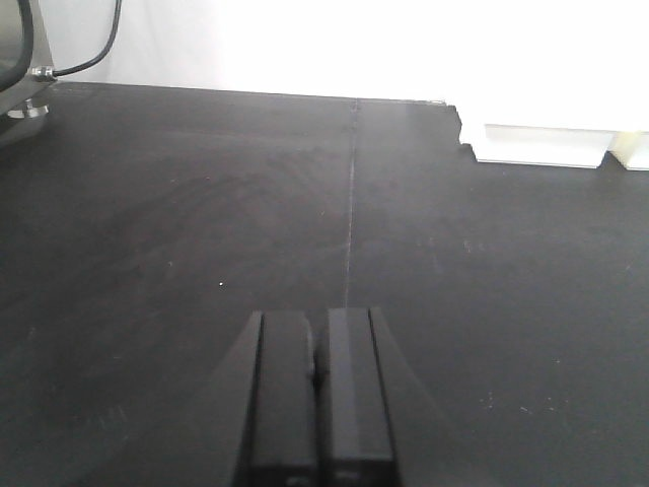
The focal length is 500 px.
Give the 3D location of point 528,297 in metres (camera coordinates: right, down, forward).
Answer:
(0.156, 0.056, 0.365)

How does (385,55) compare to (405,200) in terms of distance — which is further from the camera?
(385,55)

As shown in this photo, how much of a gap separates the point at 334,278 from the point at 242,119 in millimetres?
345

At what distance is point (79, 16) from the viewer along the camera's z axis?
717 mm

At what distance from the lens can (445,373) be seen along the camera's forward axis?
11.93 inches

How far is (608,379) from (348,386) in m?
0.284

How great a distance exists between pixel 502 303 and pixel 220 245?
0.222 meters

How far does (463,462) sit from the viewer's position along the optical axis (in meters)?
0.067

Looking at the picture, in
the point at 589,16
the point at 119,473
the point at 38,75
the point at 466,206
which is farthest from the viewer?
the point at 589,16

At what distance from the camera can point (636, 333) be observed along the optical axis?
1.104ft

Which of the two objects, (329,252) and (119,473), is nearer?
(119,473)

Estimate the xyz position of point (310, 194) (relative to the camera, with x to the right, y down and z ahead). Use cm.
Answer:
(-0.3, -2.7, 48.9)

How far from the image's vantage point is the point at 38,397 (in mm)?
279

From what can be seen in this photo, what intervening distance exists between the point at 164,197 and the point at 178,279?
0.430ft

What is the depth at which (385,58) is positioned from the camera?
0.714 meters

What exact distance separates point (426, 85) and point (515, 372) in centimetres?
51.1

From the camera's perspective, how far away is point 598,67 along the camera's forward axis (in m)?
0.678

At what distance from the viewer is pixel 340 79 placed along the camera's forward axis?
2.417 feet

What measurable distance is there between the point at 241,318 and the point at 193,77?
51.9cm

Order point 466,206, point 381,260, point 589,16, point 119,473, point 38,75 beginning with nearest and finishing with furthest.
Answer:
point 119,473 < point 381,260 < point 466,206 < point 38,75 < point 589,16

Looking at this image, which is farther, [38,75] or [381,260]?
[38,75]

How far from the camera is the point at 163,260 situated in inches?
15.43

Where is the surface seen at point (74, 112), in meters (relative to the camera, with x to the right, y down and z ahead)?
(-0.312, -0.143, 0.655)
